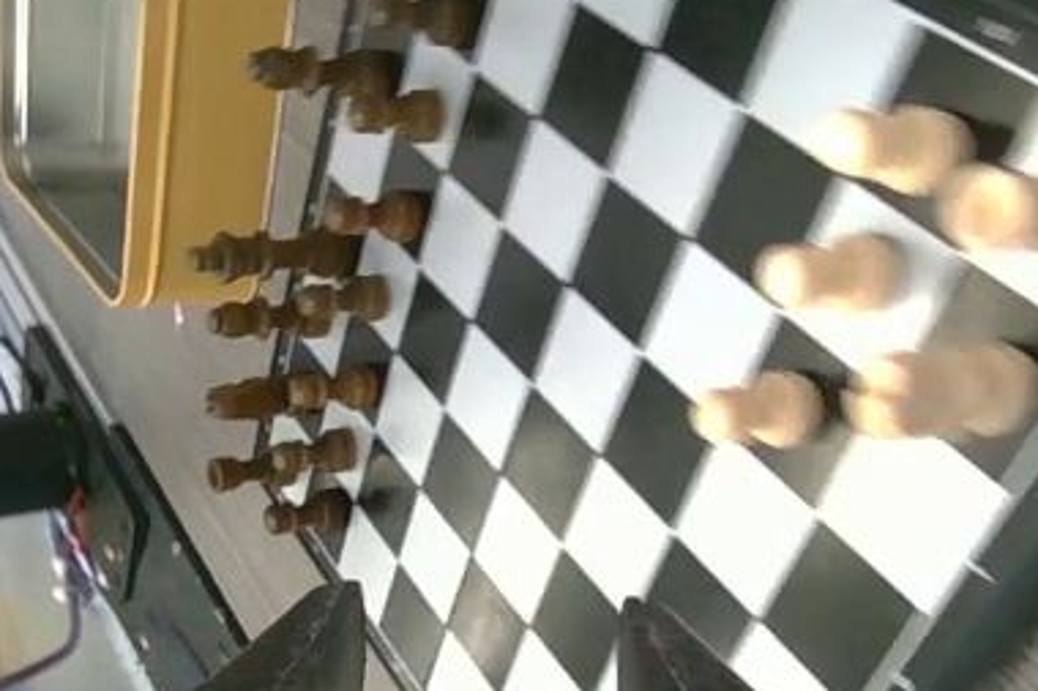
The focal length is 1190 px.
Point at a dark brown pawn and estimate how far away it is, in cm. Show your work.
Position in the image: (391, 217)
Edge pixels: (326, 218), (424, 218)
Size in the image = 424 - 326 = 98 px
Actual size ≈ 3.0 cm
Depth = focal length * actual size / size in the image = 1190 * 3.0 / 98 = 36.4 cm
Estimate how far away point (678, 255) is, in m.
0.279
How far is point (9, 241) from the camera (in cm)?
79.4
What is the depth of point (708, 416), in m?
0.241
